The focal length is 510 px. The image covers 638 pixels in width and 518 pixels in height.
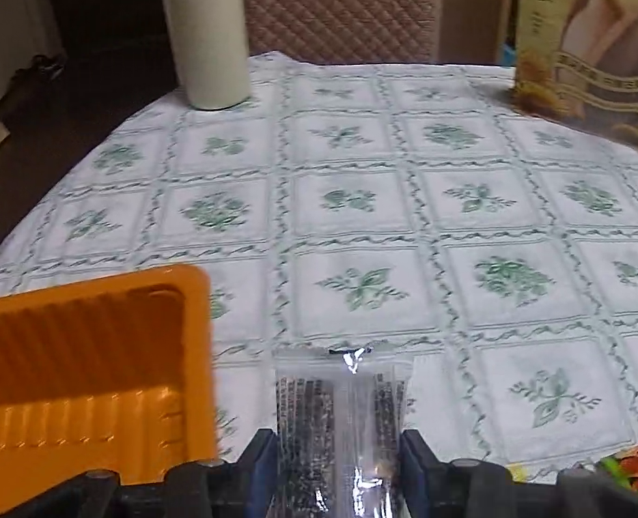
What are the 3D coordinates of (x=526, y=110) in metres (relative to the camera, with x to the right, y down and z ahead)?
(0.209, -0.157, 0.475)

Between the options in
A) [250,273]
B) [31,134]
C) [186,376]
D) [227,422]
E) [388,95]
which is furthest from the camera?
[31,134]

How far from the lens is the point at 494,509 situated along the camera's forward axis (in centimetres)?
7.6

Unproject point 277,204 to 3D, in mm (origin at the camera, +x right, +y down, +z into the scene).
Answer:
(-31, -41, 377)

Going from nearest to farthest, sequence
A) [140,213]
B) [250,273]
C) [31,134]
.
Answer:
[250,273] < [140,213] < [31,134]

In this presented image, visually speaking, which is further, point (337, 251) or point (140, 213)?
point (140, 213)

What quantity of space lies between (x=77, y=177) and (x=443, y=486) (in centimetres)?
43.0

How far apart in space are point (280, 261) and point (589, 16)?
344 mm

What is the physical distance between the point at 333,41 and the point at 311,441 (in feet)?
3.532

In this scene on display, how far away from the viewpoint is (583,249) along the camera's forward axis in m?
0.333

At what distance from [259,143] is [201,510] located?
0.385 metres

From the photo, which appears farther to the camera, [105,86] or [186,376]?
[105,86]

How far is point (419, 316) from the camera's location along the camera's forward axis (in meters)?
0.297

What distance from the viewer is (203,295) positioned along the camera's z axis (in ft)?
0.750

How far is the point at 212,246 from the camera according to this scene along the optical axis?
350 mm

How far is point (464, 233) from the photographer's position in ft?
1.146

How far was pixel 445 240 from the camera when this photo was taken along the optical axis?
0.344 meters

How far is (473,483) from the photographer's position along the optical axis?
0.291ft

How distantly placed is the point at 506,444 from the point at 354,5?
3.329 ft

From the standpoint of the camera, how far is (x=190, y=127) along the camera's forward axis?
46.0cm

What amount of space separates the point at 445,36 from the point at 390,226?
1.039m

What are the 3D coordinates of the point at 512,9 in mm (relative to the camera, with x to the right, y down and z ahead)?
(371, -502, 869)
